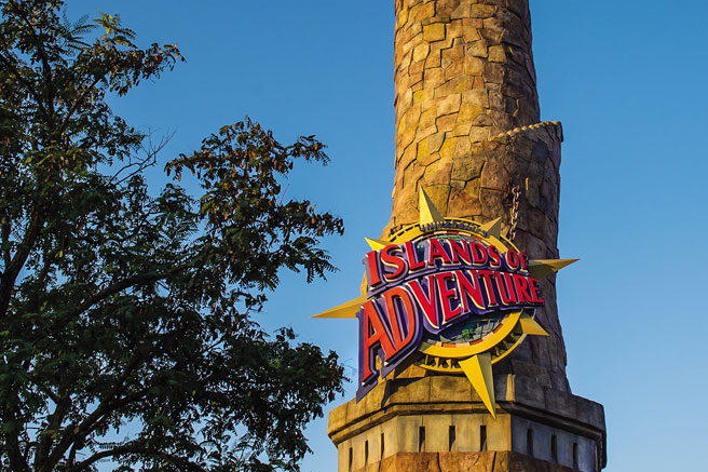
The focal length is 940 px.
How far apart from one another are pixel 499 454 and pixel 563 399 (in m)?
1.65

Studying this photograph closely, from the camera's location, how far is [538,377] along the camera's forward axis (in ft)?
51.9

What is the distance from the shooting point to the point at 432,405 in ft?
50.2

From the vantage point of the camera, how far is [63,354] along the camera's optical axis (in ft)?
48.5

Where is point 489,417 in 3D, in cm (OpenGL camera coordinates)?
(215, -286, -1508)

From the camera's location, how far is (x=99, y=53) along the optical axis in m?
17.9

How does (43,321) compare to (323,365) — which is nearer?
(43,321)

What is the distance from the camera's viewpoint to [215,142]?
54.4 feet

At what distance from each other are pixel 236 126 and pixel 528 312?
600cm

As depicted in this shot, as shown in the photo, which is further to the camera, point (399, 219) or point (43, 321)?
point (399, 219)

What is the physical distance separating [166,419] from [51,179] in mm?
4440

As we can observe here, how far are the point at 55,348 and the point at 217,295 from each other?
112 inches

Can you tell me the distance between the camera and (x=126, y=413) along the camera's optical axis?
17.9 meters

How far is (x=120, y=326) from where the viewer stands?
52.5ft

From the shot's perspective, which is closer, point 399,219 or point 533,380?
point 533,380

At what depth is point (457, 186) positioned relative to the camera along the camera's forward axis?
57.4ft

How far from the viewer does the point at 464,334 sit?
1558cm

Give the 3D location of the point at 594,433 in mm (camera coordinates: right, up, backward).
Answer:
(4075, -3341, -16147)

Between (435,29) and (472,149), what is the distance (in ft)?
10.7

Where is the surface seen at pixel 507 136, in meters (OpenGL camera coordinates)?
(2.92, 1.88, -17.77)

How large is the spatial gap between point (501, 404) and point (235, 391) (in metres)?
5.07
